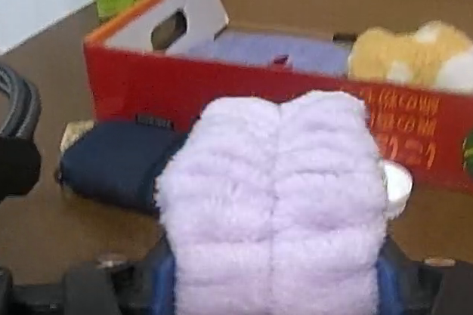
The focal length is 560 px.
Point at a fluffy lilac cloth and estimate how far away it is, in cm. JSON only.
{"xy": [272, 201], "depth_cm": 12.0}
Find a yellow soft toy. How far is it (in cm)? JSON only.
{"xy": [440, 58], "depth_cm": 40.3}
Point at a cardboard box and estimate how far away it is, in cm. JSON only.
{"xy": [469, 143], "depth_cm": 32.0}
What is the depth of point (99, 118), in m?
0.397
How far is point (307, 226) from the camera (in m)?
0.116
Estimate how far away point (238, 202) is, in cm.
11.9
